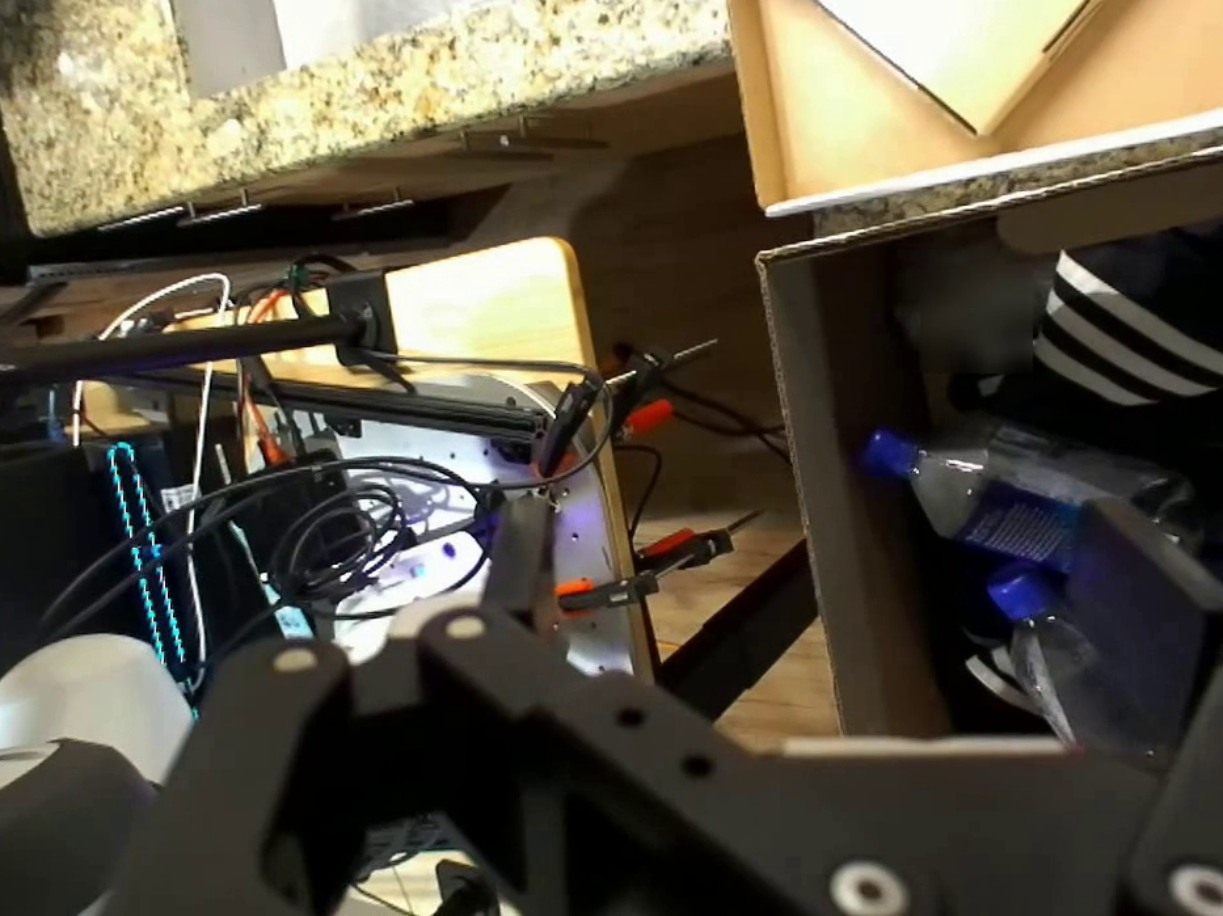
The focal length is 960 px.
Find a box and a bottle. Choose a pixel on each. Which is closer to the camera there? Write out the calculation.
Box: pixel (1172, 68), depth: about 58.1 cm
Bottle: pixel (1003, 481), depth: about 51.1 cm
Comparison: 51.1 < 58.1
Closer to the camera: bottle
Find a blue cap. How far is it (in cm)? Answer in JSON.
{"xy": [892, 452], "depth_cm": 52.9}
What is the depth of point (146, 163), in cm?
113.9
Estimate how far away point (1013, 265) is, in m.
0.557
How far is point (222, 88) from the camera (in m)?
1.057
